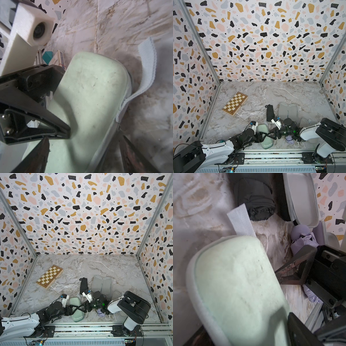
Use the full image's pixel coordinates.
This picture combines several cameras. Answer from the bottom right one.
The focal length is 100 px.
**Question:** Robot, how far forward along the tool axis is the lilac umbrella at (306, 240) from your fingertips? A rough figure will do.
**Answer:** 13 cm

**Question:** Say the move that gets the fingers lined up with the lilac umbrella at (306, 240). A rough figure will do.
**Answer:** right: 11 cm, then up: 4 cm

